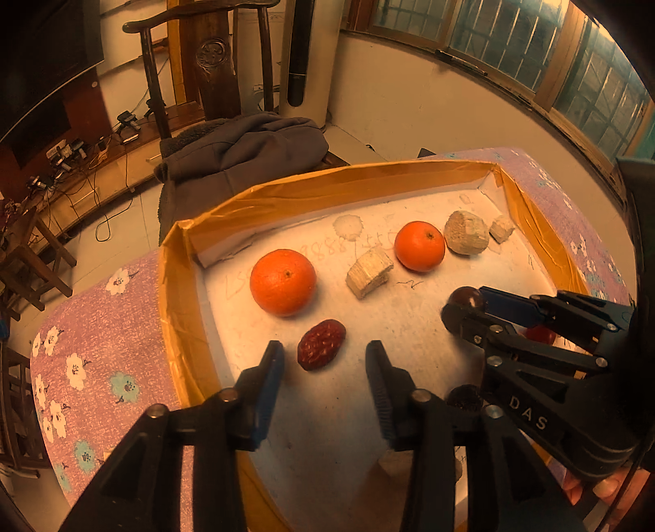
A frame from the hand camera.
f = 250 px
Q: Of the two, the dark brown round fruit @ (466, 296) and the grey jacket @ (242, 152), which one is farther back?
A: grey jacket
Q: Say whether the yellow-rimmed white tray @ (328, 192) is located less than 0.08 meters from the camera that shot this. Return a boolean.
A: false
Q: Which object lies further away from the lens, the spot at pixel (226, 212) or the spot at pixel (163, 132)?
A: spot at pixel (163, 132)
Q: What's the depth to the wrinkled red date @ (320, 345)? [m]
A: 0.121
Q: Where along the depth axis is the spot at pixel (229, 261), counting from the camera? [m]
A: 0.151
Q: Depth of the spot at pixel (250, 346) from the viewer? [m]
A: 0.129
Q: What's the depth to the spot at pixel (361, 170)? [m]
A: 0.152
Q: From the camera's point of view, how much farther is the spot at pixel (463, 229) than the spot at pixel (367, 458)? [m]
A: 0.055
